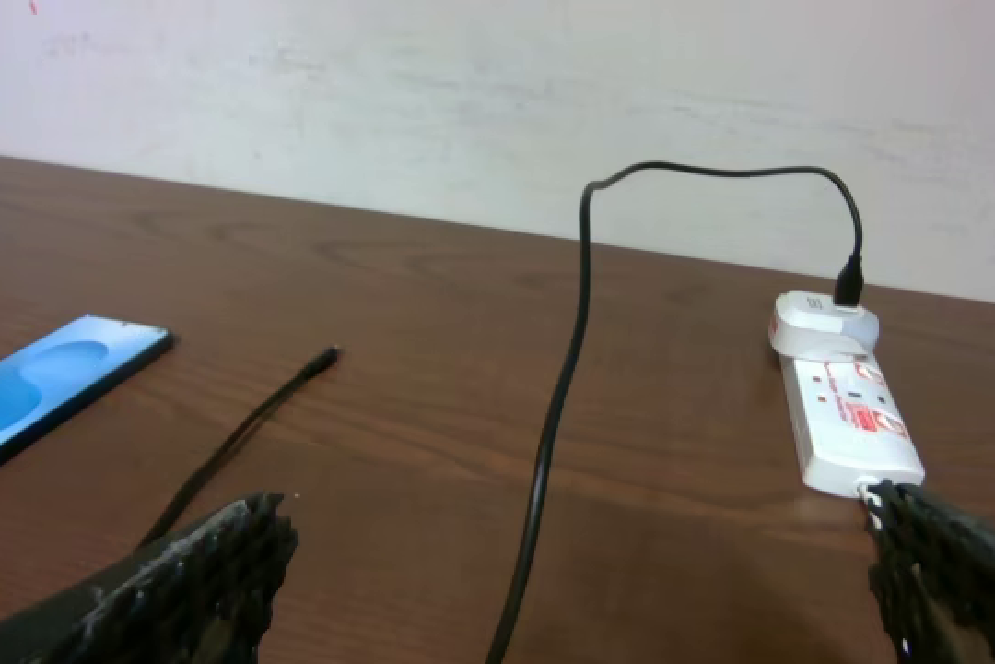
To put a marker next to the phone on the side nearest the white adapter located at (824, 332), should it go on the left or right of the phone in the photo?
right
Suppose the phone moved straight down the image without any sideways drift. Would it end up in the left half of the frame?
yes
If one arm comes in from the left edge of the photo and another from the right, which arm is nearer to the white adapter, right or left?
right
